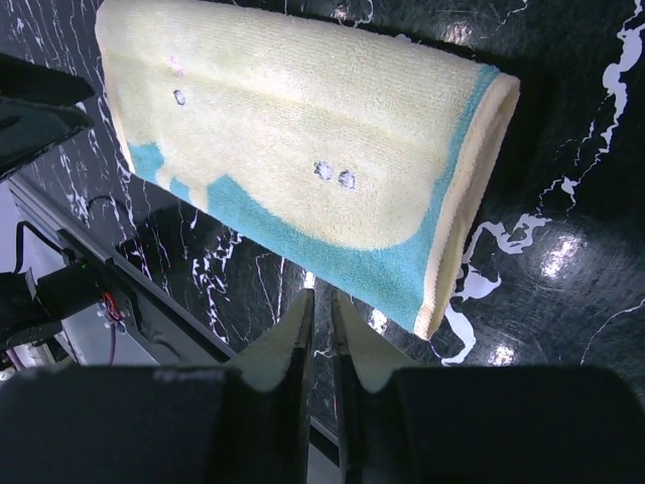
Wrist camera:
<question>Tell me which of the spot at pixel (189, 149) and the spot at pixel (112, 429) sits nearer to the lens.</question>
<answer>the spot at pixel (112, 429)</answer>
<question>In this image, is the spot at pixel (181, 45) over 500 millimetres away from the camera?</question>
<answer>no</answer>
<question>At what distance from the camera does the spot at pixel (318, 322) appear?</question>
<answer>around 274 millimetres</answer>
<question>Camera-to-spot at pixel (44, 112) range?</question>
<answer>around 231 millimetres</answer>
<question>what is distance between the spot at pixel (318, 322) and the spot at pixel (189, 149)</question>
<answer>around 142 millimetres</answer>
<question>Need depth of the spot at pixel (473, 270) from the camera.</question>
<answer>around 182 millimetres</answer>
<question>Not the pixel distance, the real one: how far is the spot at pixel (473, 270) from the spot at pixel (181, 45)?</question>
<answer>around 189 millimetres</answer>
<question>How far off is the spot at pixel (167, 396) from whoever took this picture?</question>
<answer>around 33 millimetres</answer>
